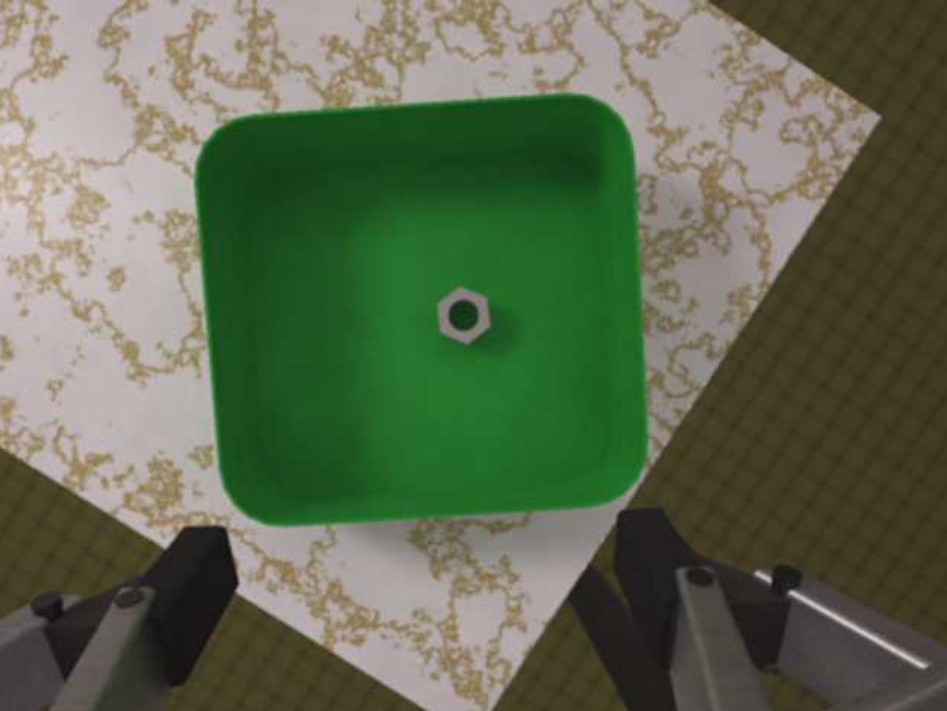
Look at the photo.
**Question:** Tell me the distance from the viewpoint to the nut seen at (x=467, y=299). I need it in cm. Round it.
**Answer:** around 35 centimetres

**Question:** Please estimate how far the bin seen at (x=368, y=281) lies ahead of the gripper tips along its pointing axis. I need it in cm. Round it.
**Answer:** around 27 centimetres

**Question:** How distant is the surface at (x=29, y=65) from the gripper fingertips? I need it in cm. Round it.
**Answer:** around 45 centimetres

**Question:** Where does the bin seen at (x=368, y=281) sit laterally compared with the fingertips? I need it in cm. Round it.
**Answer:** left by 5 centimetres

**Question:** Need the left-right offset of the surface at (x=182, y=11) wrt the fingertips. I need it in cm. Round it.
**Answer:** left by 17 centimetres

